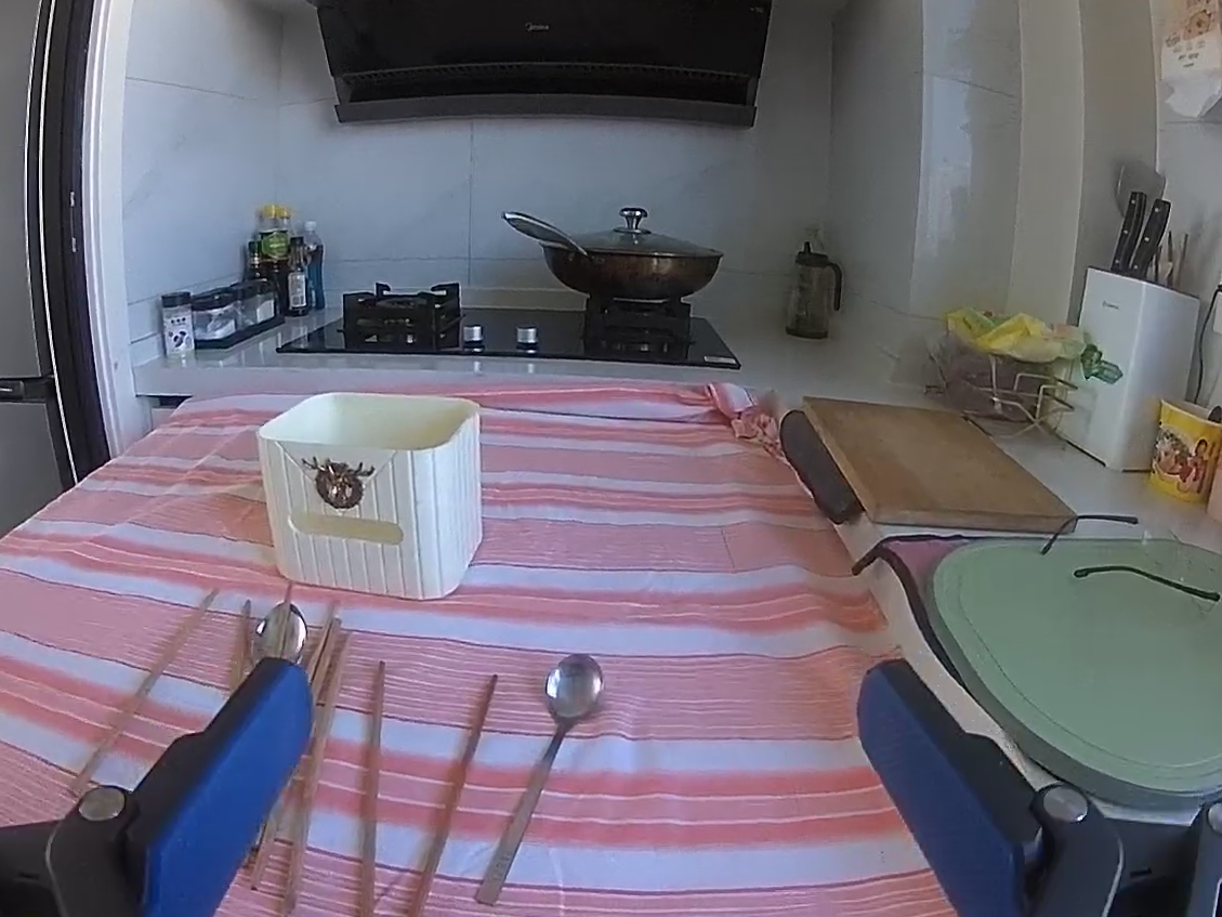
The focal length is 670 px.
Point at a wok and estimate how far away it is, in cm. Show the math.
Pixel: (638, 264)
Opposite edges: (544, 254), (721, 254)
Apparent size = 721 - 544 = 177 px
Physical size ≈ 29.4 cm
Depth = focal length × physical size / apparent size = 670 × 29.4 / 177 = 111.3 cm
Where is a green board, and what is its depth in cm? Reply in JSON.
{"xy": [1094, 690], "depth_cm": 27.8}
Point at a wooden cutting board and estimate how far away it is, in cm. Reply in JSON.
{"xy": [915, 464], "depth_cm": 58.0}
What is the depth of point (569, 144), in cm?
130.4
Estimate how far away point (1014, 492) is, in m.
0.526
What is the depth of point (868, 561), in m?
0.477
